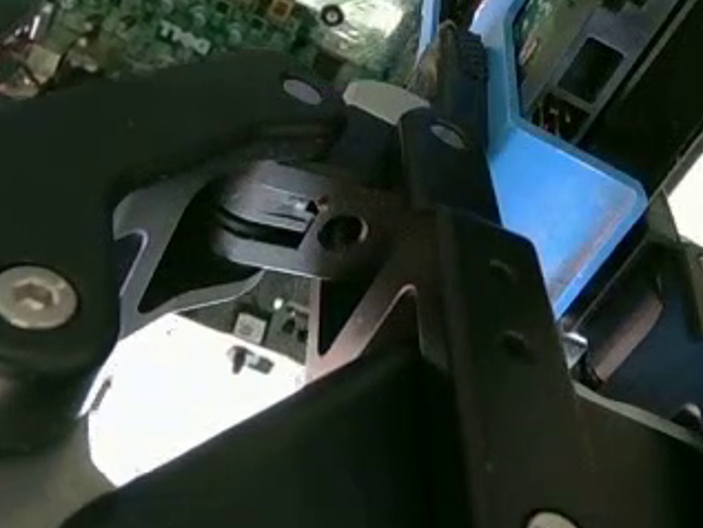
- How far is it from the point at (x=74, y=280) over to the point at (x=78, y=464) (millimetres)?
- Approx. 15 millimetres.
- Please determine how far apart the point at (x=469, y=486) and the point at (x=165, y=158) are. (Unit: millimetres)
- Approx. 47 millimetres.
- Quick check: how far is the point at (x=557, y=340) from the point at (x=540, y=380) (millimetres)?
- Approx. 7 millimetres.
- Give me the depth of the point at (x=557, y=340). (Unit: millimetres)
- Approx. 86 millimetres.
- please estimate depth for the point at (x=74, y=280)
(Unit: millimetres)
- Approx. 77 millimetres.
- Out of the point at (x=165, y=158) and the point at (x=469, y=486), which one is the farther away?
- The point at (x=165, y=158).
